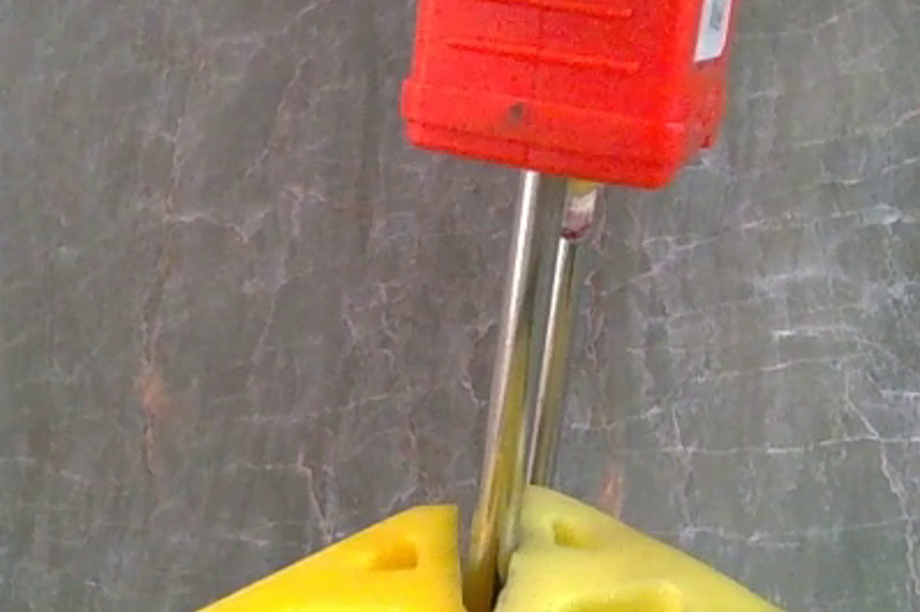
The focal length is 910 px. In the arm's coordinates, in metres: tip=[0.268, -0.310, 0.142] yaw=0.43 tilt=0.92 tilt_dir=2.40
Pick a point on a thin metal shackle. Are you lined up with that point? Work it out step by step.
Thin metal shackle: at (528, 349)
Spot straight below the gripper: (767, 556)
Error right in the image ≈ 0.016 m (measured parallel to the ground, though from here the point appears left of the landing spot)
Error up in the image ≈ 0.015 m
Image right, in the arm's axes = (cos(yaw), sin(yaw)) = (cos(0.43), sin(0.43)) = (0.909, 0.417)
Image up, in the arm's axes = (-sin(yaw), cos(yaw)) = (-0.417, 0.909)
Move = error right × image right + error up × image up = 0.016 × (0.909, 0.417) + 0.015 × (-0.417, 0.909) = (0.008, 0.020) m
New position = tip + move = (0.268, -0.310) + (0.008, 0.020) = (0.276, -0.290) m
Distance to move = √(0.008² + 0.020²) = 0.022 m
Lined up (within 0.02 m)? 0.022 ≥ 0.02, so no
